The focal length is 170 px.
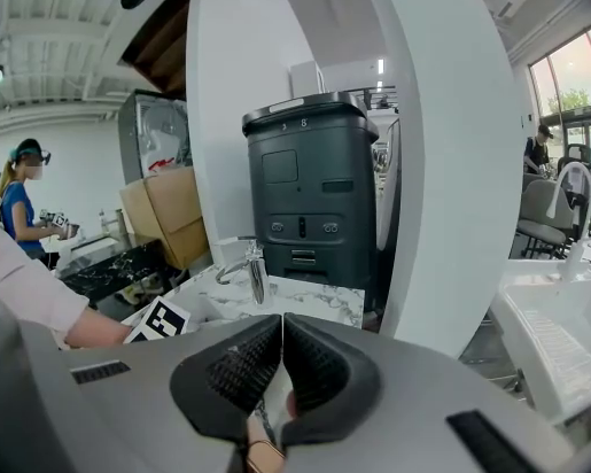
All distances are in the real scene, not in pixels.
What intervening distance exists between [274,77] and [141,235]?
1.600 meters

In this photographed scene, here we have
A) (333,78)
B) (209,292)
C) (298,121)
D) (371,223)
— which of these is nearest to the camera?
(209,292)

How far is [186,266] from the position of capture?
80.8cm

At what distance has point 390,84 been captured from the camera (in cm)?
358.8

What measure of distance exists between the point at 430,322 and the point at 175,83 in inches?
112.84

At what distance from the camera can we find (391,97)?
3791 mm

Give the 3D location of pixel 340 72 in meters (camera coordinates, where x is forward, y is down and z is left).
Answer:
(3.571, -4.409, -1.303)

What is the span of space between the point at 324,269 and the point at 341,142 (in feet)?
1.684

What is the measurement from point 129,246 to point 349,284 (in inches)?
41.11

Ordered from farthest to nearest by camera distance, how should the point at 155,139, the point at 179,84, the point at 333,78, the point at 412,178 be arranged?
the point at 333,78 → the point at 179,84 → the point at 155,139 → the point at 412,178

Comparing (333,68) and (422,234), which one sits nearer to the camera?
(422,234)

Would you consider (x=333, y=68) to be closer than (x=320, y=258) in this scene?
No

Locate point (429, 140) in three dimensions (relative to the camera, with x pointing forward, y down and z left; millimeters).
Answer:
(230, -156, -228)

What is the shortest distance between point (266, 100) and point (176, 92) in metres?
1.519

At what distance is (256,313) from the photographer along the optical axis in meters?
0.378

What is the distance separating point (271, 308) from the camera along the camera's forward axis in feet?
1.302

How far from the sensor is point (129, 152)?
1.046 meters

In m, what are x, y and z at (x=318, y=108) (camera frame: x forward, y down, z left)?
(0.520, -0.445, -0.087)

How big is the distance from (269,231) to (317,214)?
9.53 inches

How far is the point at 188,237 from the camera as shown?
2.584 ft

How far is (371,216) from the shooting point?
2.240 ft

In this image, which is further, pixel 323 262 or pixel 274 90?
pixel 274 90

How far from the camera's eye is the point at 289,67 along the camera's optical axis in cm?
140.0
